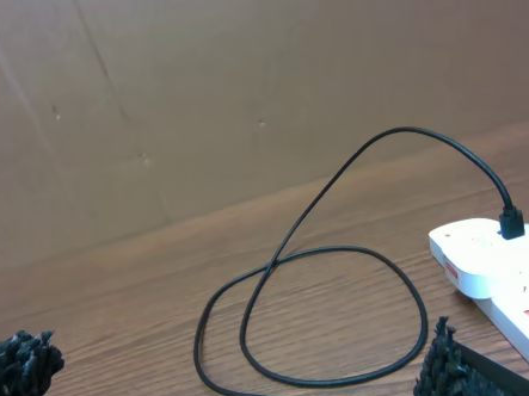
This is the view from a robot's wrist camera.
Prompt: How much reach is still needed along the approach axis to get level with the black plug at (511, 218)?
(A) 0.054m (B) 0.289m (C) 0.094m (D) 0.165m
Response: D

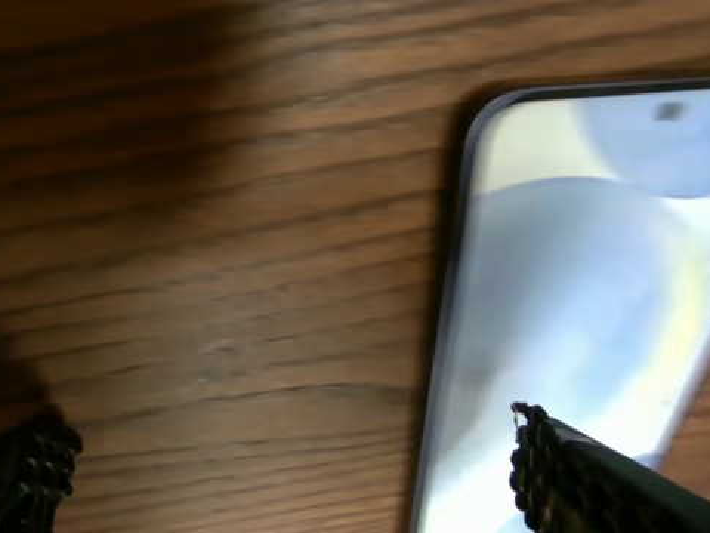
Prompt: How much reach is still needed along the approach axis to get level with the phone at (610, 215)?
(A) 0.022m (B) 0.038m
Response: A

